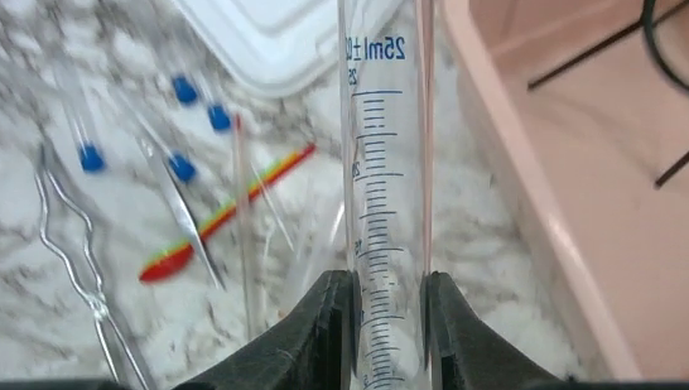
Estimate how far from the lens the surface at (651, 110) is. approx. 36.5cm
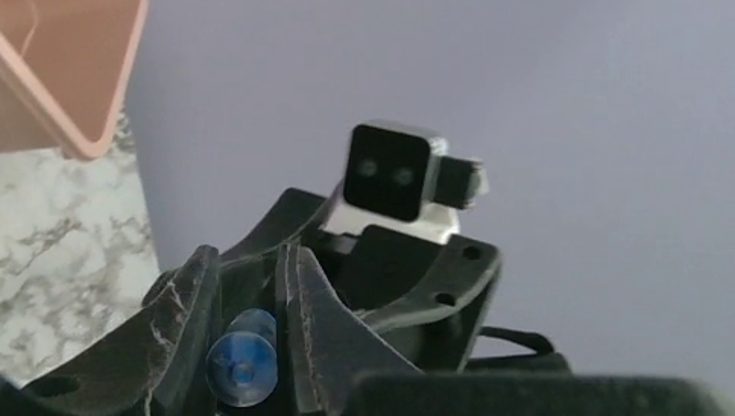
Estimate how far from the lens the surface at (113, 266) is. approx. 70.4cm
